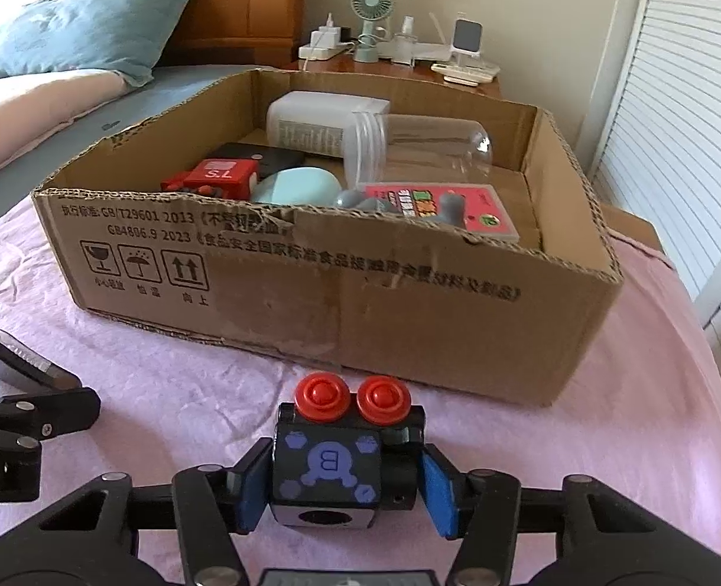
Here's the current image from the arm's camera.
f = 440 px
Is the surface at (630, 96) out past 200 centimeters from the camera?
no
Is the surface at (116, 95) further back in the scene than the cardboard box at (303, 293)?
yes
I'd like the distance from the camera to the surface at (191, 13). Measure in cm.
91.2 centimeters
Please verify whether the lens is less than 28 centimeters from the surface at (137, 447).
yes
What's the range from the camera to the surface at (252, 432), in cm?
16.4 centimeters
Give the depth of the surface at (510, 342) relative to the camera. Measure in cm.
15.6 centimeters
